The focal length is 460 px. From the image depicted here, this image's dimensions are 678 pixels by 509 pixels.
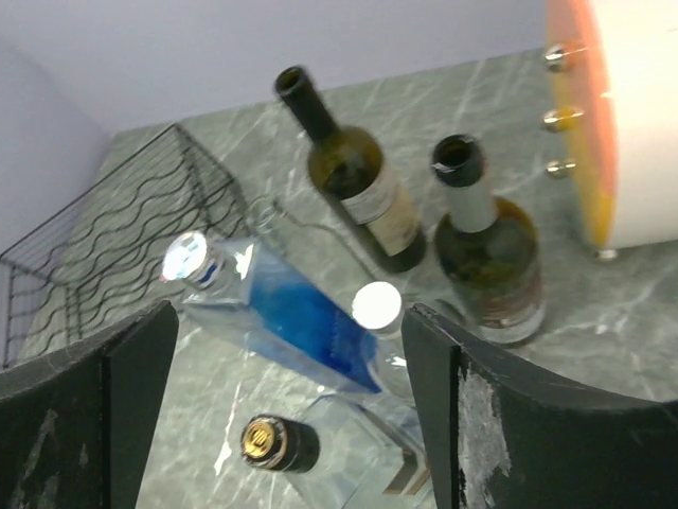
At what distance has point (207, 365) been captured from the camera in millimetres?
625

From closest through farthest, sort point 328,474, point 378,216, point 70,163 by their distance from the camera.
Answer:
point 328,474 → point 378,216 → point 70,163

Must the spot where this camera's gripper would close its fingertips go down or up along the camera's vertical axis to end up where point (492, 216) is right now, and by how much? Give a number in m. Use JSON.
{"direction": "up", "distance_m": 0.042}

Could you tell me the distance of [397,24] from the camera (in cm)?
63.8

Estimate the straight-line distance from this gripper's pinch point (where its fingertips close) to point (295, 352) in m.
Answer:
0.226

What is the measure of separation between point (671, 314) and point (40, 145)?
1033 millimetres

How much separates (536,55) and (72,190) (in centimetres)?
89.0

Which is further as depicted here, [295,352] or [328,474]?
[295,352]

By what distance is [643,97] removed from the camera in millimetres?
295

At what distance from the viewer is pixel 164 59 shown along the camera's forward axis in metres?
0.775

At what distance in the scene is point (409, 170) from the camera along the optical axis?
2.064 ft

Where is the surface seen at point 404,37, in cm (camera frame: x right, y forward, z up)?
(9.1, 65.6, 30.7)

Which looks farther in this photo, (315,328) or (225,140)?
(225,140)

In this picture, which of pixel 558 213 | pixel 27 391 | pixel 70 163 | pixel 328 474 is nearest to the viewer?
pixel 27 391

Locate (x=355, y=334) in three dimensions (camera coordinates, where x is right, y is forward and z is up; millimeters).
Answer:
(15, 451, -78)

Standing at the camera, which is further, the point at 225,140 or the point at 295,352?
the point at 225,140

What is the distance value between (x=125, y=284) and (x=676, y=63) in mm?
758

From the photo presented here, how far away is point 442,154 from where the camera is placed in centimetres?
26.3

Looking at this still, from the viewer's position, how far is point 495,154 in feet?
1.931

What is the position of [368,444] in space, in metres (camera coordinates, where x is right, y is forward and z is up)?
(0.019, 0.306, -0.126)

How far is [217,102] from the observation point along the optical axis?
850 millimetres

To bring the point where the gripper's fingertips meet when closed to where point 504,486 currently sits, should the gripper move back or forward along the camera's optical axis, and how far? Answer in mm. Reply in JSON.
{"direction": "back", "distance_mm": 73}

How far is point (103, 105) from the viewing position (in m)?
0.925

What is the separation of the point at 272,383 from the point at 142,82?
624 mm

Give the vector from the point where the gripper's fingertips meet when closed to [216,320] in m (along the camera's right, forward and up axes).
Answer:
(-0.069, 0.166, -0.028)

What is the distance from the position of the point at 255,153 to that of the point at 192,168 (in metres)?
0.117

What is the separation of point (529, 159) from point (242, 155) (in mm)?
453
